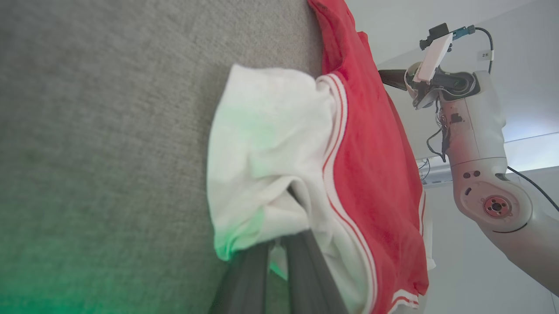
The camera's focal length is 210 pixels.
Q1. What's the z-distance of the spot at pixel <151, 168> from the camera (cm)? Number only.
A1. 5.8

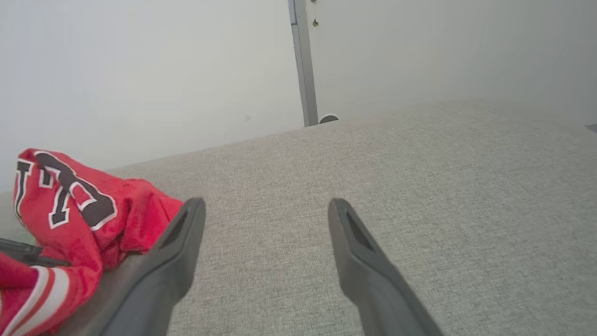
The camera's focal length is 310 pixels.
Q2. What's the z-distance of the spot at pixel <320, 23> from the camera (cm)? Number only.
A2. 53.0

